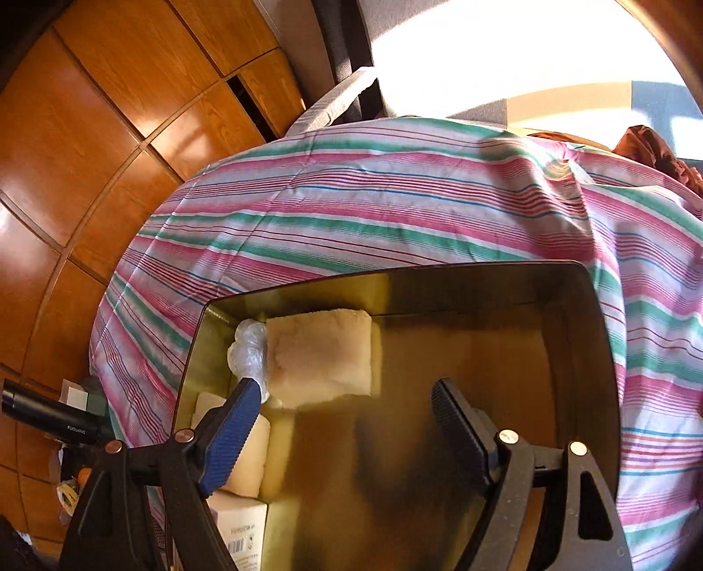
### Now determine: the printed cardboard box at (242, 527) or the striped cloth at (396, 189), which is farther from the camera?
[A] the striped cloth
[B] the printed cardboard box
A

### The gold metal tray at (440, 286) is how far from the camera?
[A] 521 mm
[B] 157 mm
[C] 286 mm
B

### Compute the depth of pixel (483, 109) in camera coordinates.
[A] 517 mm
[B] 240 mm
A

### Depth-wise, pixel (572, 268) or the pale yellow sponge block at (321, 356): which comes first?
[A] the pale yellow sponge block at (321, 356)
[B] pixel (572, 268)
B

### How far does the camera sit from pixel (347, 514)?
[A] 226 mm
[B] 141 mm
B

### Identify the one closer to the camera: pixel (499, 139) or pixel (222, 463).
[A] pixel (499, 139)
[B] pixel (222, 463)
B

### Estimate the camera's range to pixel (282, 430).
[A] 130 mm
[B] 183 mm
B

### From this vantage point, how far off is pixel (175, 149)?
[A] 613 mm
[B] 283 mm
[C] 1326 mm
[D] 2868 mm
A

